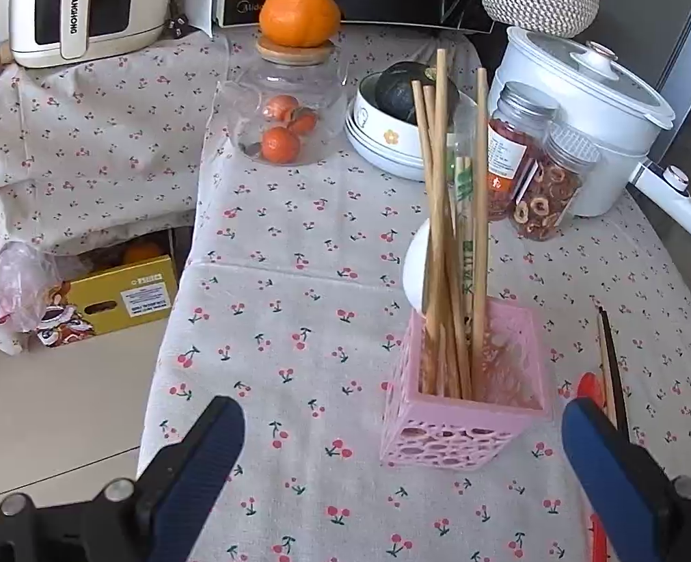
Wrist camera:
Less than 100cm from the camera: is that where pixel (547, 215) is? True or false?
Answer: true
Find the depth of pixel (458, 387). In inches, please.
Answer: approximately 9.3in
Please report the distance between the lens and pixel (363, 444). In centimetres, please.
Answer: approximately 26.4cm
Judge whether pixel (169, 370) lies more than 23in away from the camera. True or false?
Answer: false
